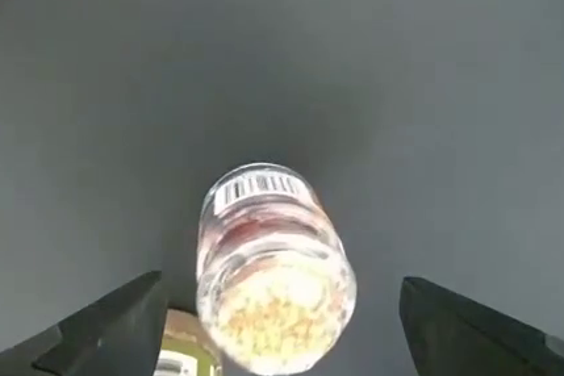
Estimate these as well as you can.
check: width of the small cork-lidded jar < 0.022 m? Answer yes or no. no
